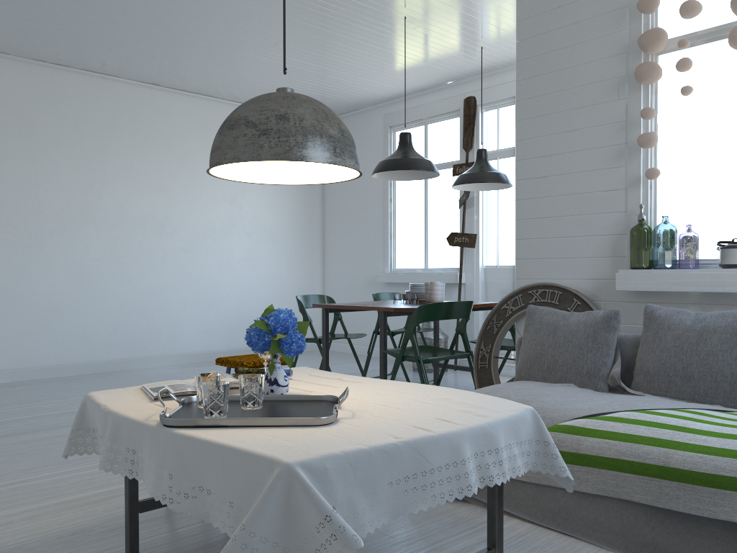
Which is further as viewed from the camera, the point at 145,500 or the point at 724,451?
the point at 145,500

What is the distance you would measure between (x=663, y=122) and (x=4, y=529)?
4341 millimetres

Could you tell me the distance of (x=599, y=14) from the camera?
4298 mm

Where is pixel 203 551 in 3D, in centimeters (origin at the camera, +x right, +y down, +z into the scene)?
(-71, 114, 276)

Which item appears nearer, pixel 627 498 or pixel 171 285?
pixel 627 498

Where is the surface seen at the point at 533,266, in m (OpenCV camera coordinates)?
(1.22, -0.16, 4.70)

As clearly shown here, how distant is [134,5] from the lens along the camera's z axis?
5.85 meters

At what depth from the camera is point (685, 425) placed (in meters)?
2.79

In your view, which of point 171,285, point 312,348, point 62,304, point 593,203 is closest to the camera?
point 593,203

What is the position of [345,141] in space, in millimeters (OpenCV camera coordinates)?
(-86, -539, 2347)

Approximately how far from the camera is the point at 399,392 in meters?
2.60

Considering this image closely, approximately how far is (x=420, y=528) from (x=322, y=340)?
304 centimetres

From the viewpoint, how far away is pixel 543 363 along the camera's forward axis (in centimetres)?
387

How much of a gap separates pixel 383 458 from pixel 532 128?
3.51 metres

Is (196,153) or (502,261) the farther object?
(196,153)

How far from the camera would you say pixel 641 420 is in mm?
2905

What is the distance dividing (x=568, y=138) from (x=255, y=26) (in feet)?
11.5

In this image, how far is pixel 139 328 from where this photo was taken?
821 centimetres

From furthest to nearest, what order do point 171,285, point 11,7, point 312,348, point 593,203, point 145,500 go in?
point 312,348, point 171,285, point 11,7, point 593,203, point 145,500

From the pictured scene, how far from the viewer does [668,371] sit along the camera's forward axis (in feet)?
11.2

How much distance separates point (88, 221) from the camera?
7.77 meters

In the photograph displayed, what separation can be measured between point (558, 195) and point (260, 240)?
5720 millimetres

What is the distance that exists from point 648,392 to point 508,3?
3.96 metres
